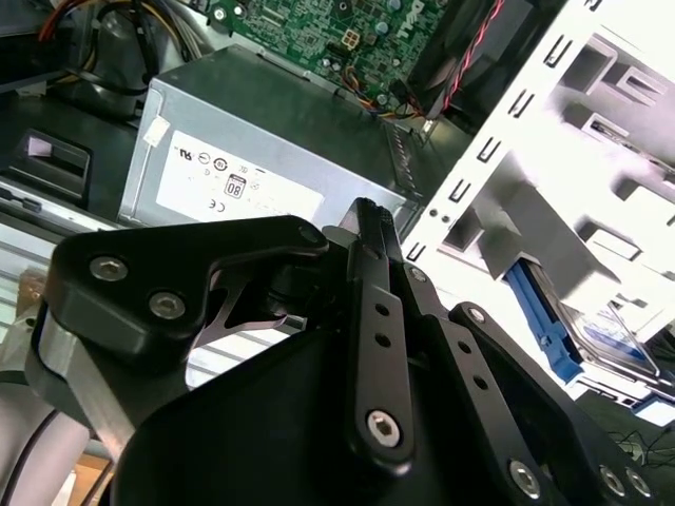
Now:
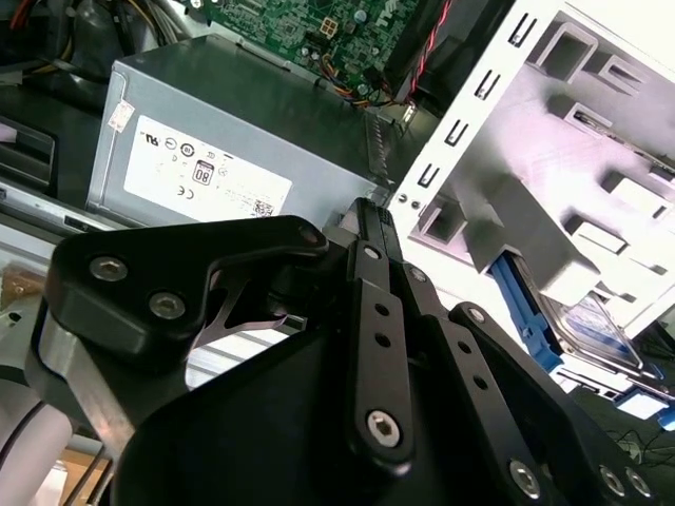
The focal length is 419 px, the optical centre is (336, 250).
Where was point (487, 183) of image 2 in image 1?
[502, 191]
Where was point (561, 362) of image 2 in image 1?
[581, 370]
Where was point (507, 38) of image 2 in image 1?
[543, 59]
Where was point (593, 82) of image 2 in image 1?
[610, 93]
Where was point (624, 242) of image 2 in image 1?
[638, 249]
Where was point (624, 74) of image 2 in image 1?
[642, 85]
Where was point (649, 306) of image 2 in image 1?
[661, 311]
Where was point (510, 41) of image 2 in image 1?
[546, 62]
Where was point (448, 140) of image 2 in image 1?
[480, 157]
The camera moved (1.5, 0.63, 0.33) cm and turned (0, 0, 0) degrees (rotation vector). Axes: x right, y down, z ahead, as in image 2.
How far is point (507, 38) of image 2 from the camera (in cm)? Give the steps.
Match in image 1: (543, 59)
Lens distortion: small
With the camera's turn undone = (543, 59) rotated by (0, 0, 0) degrees = (543, 59)
Shift in x = 543 - 507 = 36 px
Pixels from centre = 543 - 336 = 207 px
Depth = (focal length * move right - pixels from centre * move ahead) / shift = (419 * 1.5 - 207 * 0.33) / 36 = (628.5 - 68.31) / 36 = 560.19 / 36 = 15.6 cm
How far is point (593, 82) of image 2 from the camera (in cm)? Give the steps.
Match in image 1: (610, 93)
Lens distortion: small
With the camera's turn undone = (610, 93) rotated by (0, 0, 0) degrees = (610, 93)
Shift in x = 610 - 593 = 17 px
Pixels from centre = 610 - 336 = 274 px
Depth = (focal length * move right - pixels from centre * move ahead) / shift = (419 * 1.5 - 274 * 0.33) / 17 = (628.5 - 90.42) / 17 = 538.08 / 17 = 31.7 cm
